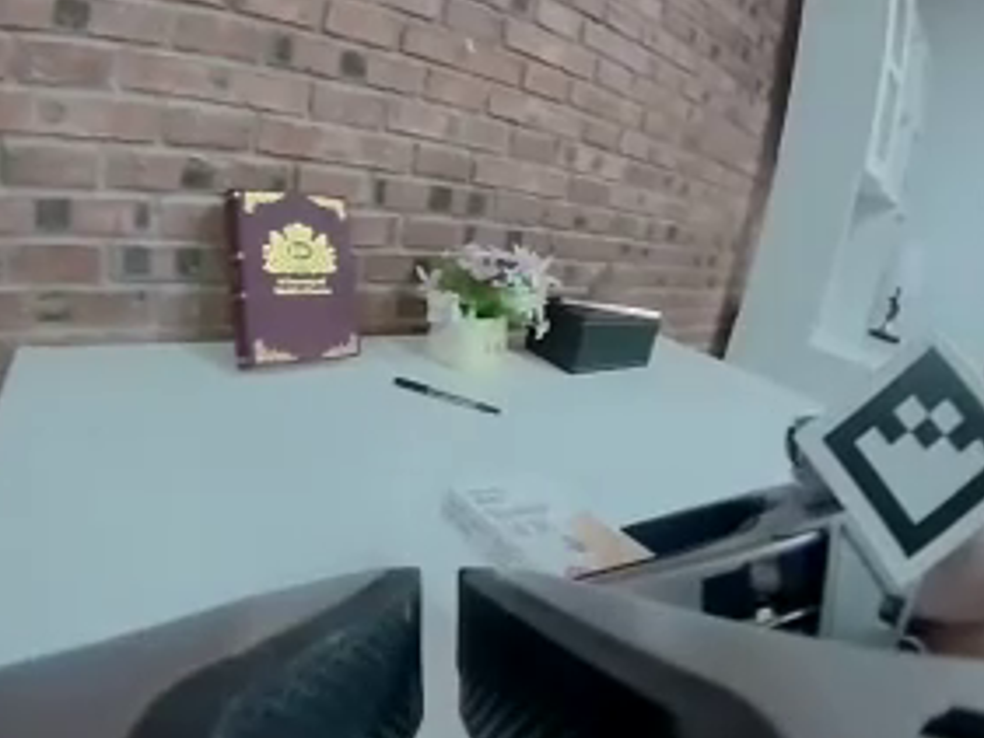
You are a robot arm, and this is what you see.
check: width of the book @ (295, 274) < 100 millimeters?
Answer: No
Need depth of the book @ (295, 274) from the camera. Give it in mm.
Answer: Roughly 655 millimeters from the viewpoint.
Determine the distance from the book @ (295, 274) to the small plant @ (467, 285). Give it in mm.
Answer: It's about 247 millimeters.
